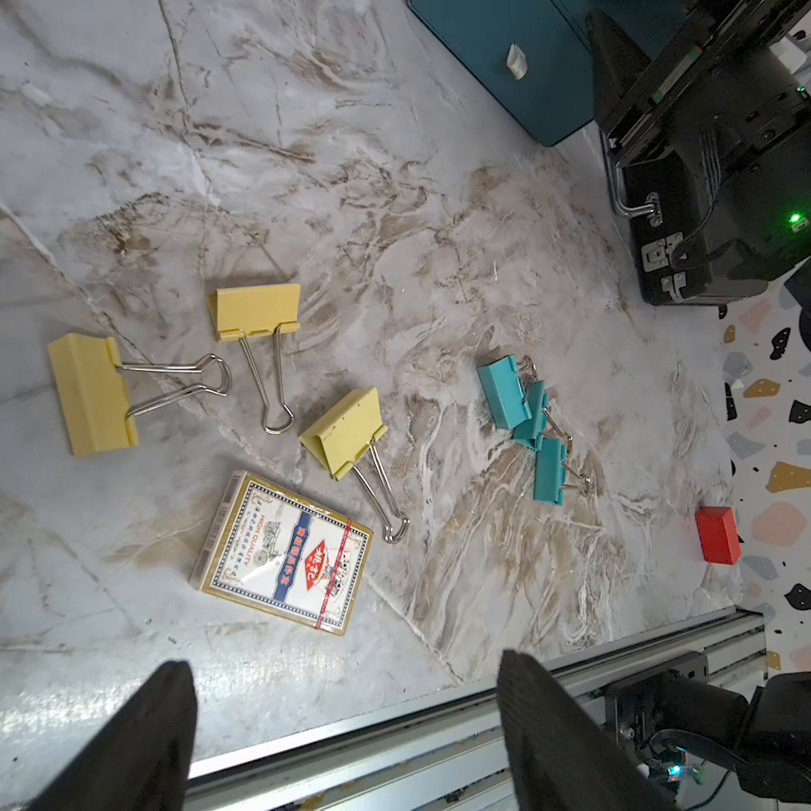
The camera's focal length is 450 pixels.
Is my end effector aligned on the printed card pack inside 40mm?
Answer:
No
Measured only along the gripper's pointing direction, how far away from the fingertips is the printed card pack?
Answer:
123mm
